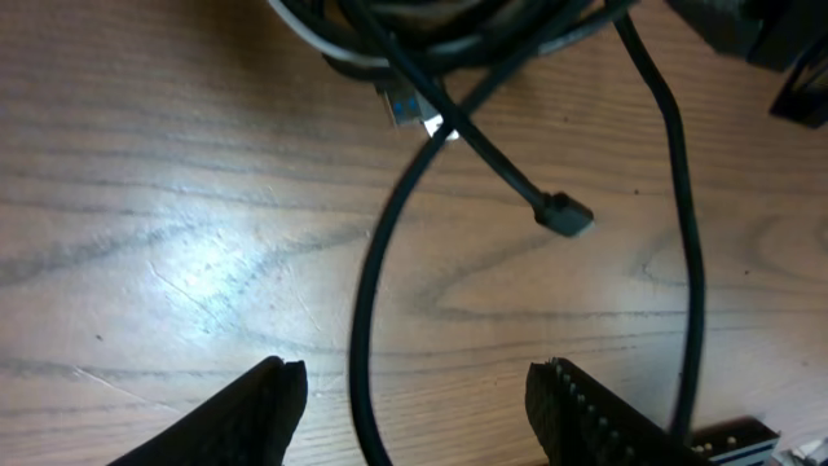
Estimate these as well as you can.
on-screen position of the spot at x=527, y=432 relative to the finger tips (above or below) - Below
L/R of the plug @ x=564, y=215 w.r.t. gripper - Right
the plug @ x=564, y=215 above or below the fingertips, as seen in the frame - Above
